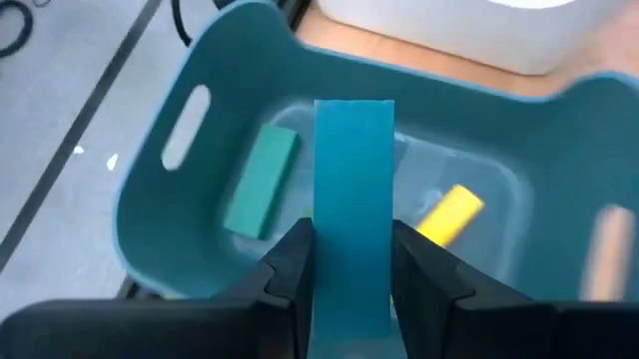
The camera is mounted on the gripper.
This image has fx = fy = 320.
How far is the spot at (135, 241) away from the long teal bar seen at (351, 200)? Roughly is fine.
about 4 in
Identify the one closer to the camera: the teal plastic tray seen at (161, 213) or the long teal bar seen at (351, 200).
the long teal bar
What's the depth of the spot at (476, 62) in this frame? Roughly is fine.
about 9 in
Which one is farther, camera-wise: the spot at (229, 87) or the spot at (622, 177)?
the spot at (229, 87)
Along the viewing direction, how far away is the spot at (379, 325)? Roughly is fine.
about 4 in
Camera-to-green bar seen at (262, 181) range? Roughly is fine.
about 8 in
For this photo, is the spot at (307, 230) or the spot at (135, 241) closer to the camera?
the spot at (307, 230)
